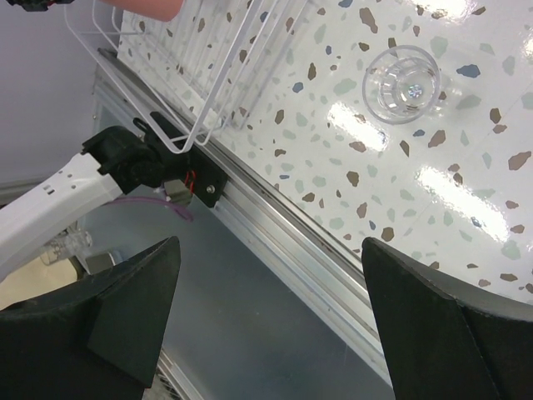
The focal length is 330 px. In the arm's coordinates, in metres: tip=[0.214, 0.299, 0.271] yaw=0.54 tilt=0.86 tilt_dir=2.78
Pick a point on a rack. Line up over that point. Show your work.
Rack: pixel (208, 62)
Spot straight below the gripper: (412, 174)
Gap right in the picture ≈ -0.299 m
Gap up in the picture ≈ 0.143 m
Picture right, in the arm's axes = (cos(yaw), sin(yaw)) = (cos(0.54), sin(0.54)) = (0.858, 0.514)
Picture up, in the arm's axes = (-sin(yaw), cos(yaw)) = (-0.514, 0.858)
Move = gap right × picture right + gap up × picture up = -0.299 × (0.858, 0.514) + 0.143 × (-0.514, 0.858) = (-0.330, -0.031) m
Goal = tip + move = (0.214, 0.299) + (-0.330, -0.031) = (-0.116, 0.268) m
Distance to move = √((-0.330)² + (-0.031)²) = 0.331 m
Already lined up (within 0.02 m)? 0.331 ≥ 0.02, so no
